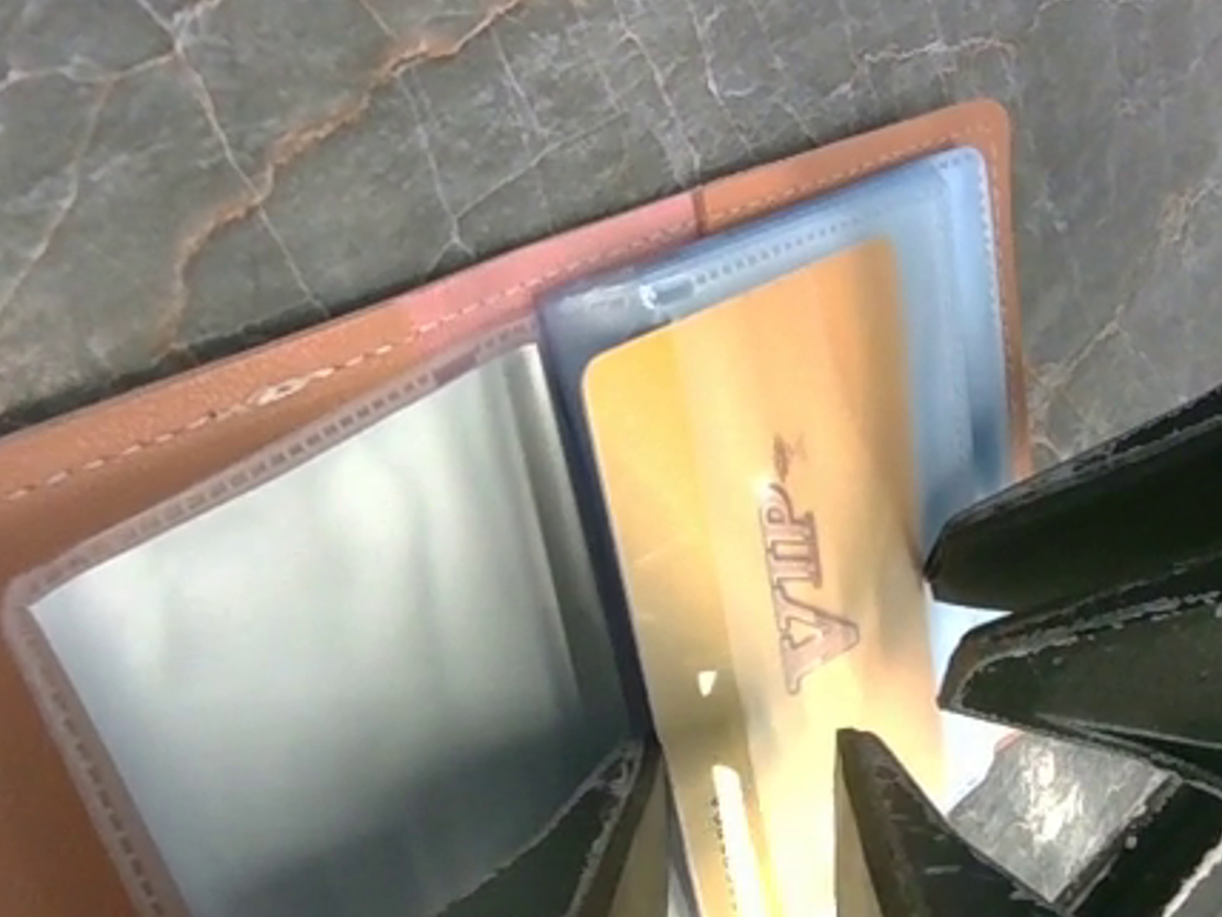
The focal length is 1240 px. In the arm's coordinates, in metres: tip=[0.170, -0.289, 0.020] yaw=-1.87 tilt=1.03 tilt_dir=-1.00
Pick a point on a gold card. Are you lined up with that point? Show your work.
Gold card: at (752, 435)
Spot straight below the gripper: (721, 755)
Error right in the image ≈ 0.002 m
Error up in the image ≈ 0.039 m
Image right, in the arm's axes = (cos(yaw), sin(yaw)) = (cos(-1.87), sin(-1.87)) = (-0.295, -0.956)
Image up, in the arm's axes = (-sin(yaw), cos(yaw)) = (0.956, -0.295)
Move = error right × image right + error up × image up = 0.002 × (-0.295, -0.956) + 0.039 × (0.956, -0.295) = (0.037, -0.013) m
Target = tip + move = (0.170, -0.289) + (0.037, -0.013) = (0.207, -0.302) m
Length of the move = √(0.037² + (-0.013)²) = 0.039 m
Lined up (within 0.02 m)? 0.039 ≥ 0.02, so no
